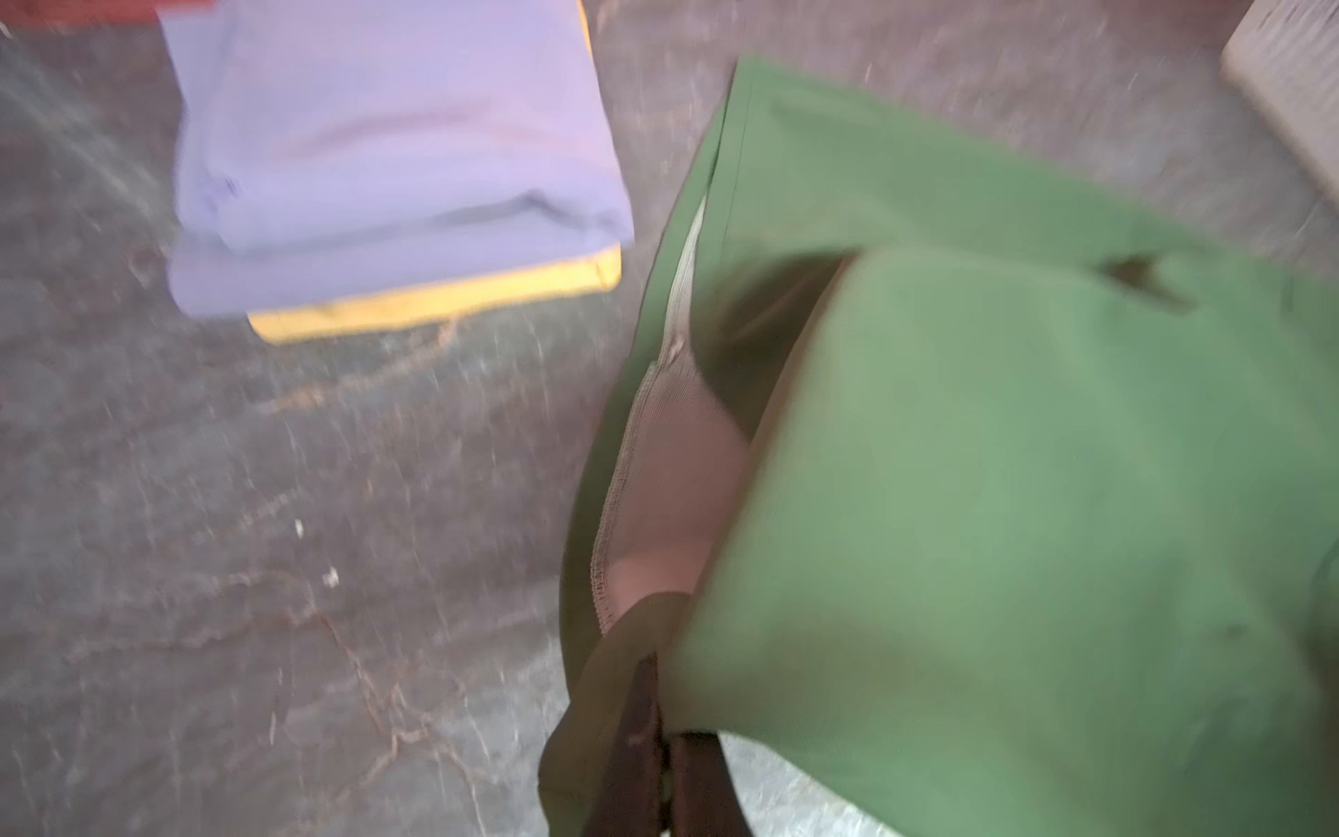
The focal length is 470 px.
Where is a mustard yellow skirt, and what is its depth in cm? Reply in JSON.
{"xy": [434, 305], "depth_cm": 25.6}
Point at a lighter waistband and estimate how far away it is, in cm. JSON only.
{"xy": [653, 472], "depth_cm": 23.7}
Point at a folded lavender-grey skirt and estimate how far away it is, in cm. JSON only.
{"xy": [392, 144], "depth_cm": 21.4}
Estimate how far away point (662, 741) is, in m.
0.08
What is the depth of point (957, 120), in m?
0.34
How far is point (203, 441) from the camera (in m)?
0.24
